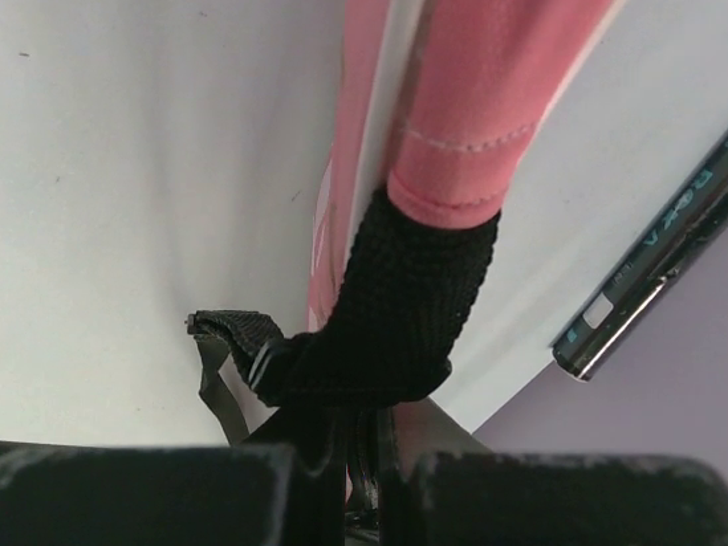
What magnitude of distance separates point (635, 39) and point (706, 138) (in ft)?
0.86

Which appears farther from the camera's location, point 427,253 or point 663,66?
point 663,66

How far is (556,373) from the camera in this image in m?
0.88

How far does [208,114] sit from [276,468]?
24.9 cm

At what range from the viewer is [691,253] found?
64.4 cm

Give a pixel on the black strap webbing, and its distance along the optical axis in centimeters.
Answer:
(399,305), 9.2 centimeters

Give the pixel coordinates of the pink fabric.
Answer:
(499,93)

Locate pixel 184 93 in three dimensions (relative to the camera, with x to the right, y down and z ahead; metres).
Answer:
(-0.084, -0.084, 0.245)

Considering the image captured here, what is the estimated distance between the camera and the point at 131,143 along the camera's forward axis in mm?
247

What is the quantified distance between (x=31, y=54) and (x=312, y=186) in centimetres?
15.6

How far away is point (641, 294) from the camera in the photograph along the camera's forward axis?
0.67 metres

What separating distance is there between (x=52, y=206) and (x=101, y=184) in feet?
0.08

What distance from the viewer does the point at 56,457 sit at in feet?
0.11

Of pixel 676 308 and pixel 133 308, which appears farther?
pixel 676 308

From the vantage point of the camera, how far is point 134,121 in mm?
241

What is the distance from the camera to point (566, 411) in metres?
0.85

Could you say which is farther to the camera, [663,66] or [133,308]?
[663,66]

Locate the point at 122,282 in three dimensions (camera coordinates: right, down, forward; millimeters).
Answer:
(-135, 6, 292)

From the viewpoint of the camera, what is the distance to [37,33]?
0.659 feet
